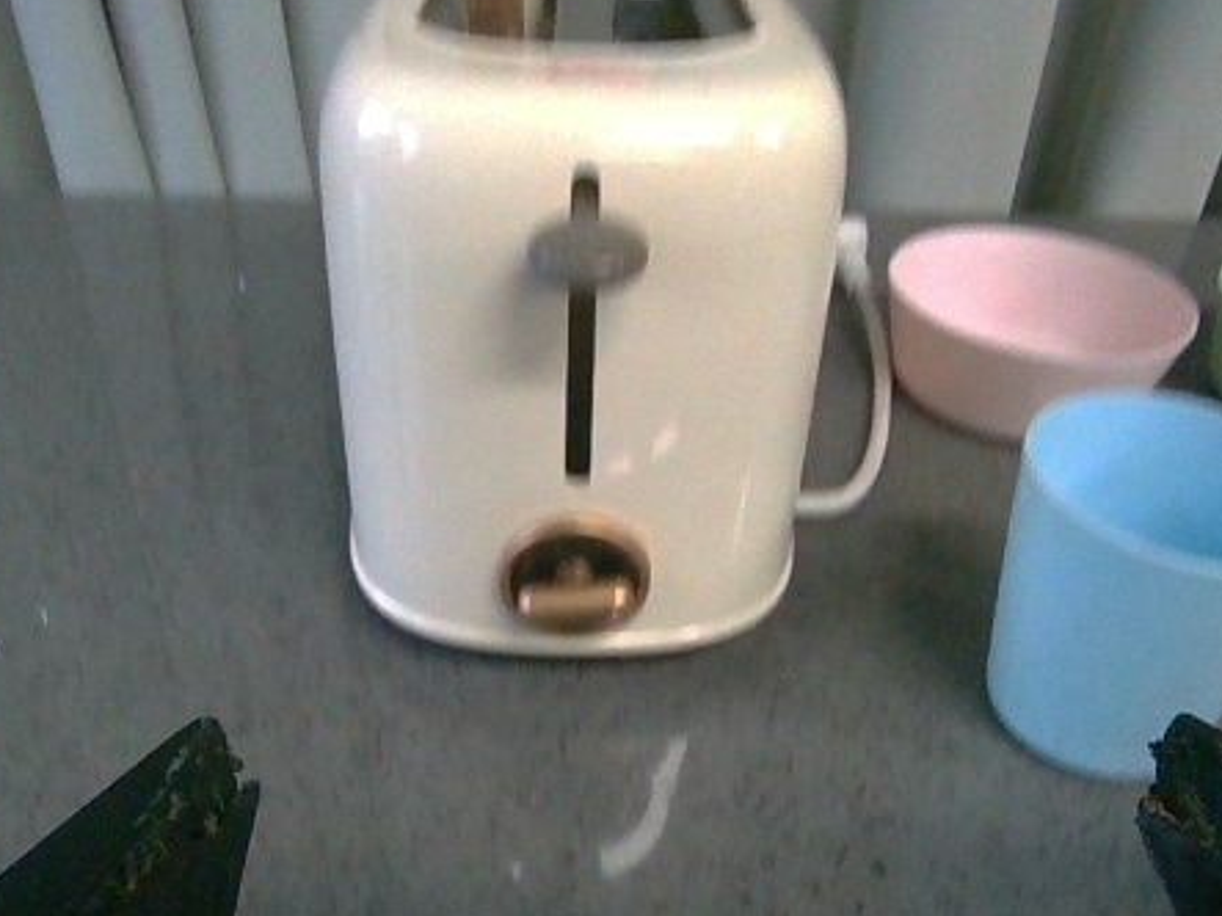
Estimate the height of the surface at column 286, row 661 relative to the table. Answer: 0 centimetres
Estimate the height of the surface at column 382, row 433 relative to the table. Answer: 8 centimetres
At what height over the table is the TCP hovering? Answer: 15 centimetres
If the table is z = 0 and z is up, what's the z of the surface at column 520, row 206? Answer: 14 centimetres
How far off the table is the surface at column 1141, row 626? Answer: 6 centimetres
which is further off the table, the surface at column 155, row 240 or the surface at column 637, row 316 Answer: The surface at column 637, row 316
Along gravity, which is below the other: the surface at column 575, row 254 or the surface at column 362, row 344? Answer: The surface at column 362, row 344
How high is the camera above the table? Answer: 22 centimetres
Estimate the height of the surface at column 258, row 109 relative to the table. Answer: 5 centimetres
